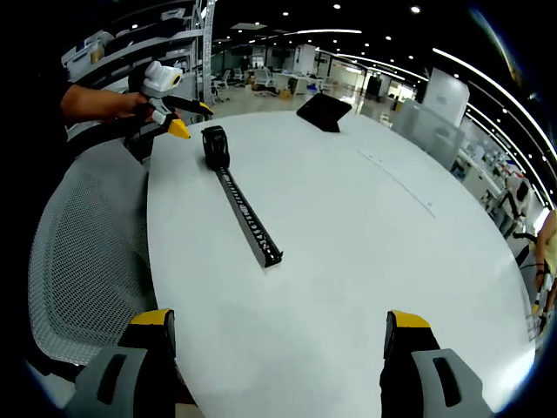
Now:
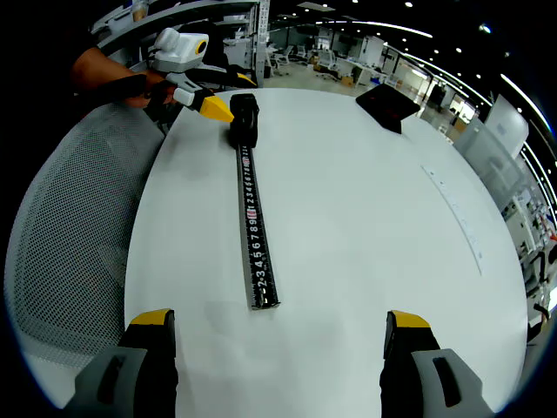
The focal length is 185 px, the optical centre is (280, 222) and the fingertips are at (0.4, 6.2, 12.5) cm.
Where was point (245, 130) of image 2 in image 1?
[220, 155]
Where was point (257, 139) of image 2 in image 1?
[229, 161]
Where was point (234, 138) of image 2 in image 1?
[212, 163]
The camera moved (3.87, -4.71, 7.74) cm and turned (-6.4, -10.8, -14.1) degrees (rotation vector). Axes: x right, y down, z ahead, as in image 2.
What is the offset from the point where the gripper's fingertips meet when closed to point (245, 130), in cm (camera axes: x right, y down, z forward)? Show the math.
Same point in image 1: (220, 155)
Lens distortion: small
Without the rotation = (220, 155) rotated by (6.4, 10.8, 14.1) degrees = (275, 125)
Parallax in x = 275 - 245 = 30 px
Pixels from centre = 275 - 280 = -5 px
Depth = (focal length × move right - pixels from centre × move ahead) / parallax = (185 × 3.87 - (-5) × 7.74) / 30 = (715.95 - (-38.7)) / 30 = 754.65 / 30 = 25.2 cm
Right of the camera ≈ -5.2 cm
Down from the camera ≈ -14.0 cm
From the fingertips = (right, down, depth) - fingertips = (-5.2, -14.0, 25.2) - (0.4, 6.2, 12.5) = (-5.6, -20.2, 12.7) cm
Between the fingers? no
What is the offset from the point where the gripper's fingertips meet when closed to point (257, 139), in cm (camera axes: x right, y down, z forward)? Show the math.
Same point in image 1: (229, 161)
Lens distortion: small
Without the rotation = (229, 161) rotated by (6.4, 10.8, 14.1) degrees = (282, 132)
Parallax in x = 282 - 257 = 25 px
Pixels from centre = 282 - 280 = 2 px
Depth = (focal length × move right - pixels from centre × move ahead) / parallax = (185 × 3.87 - 2 × 7.74) / 25 = (715.95 - 15.48) / 25 = 700.47 / 25 = 28.0 cm
Right of the camera ≈ -3.8 cm
Down from the camera ≈ -13.6 cm
From the fingertips = (right, down, depth) - fingertips = (-3.8, -13.6, 28.0) - (0.4, 6.2, 12.5) = (-4.2, -19.8, 15.5) cm
Between the fingers? no
